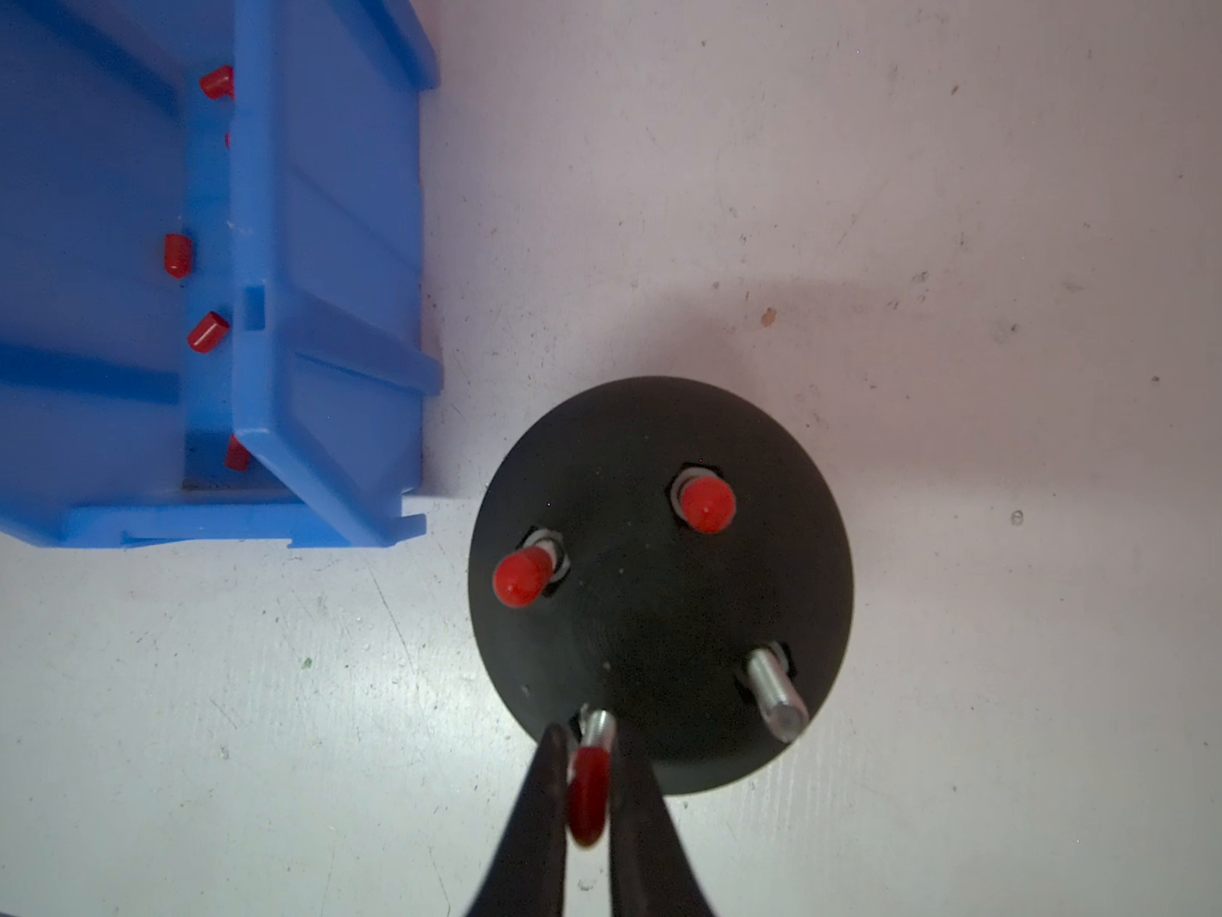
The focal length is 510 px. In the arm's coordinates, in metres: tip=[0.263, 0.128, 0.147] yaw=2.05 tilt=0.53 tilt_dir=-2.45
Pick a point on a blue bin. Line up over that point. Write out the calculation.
Blue bin: pixel (63, 418)
Going straight down, the gripper lands at: (612, 697)
Error right in the picture ~ -0.235 m
Error up in the picture ~ 0.068 m
Picture right, in the arm's axes = (cos(yaw), sin(yaw)) = (cos(2.05), sin(2.05)) = (-0.461, 0.887)
Picture up, in the arm's axes = (-sin(yaw), cos(yaw)) = (-0.887, -0.461)
Move = error right * picture right + error up * picture up = -0.235 * (-0.461, 0.887) + 0.068 * (-0.887, -0.461) = (0.048, -0.240) m
Target = tip + move = (0.263, 0.128) + (0.048, -0.240) = (0.311, -0.112) m
Length of the move = sqrt(0.048**2 + (-0.240)**2) = 0.245 m
Lined up to begin with (within 0.02 m)? 0.245 >= 0.02, so no
